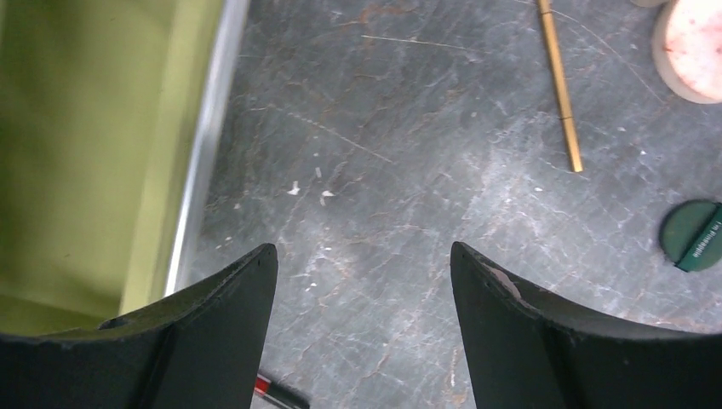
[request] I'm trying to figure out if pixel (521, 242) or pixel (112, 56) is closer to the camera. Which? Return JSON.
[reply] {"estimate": "pixel (112, 56)"}
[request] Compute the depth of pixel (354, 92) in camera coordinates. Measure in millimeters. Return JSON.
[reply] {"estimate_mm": 267}
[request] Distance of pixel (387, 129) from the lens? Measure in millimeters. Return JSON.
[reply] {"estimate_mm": 270}
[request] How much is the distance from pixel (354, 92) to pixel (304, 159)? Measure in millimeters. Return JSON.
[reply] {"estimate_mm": 61}
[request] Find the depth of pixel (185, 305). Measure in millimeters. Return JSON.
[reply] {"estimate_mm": 84}
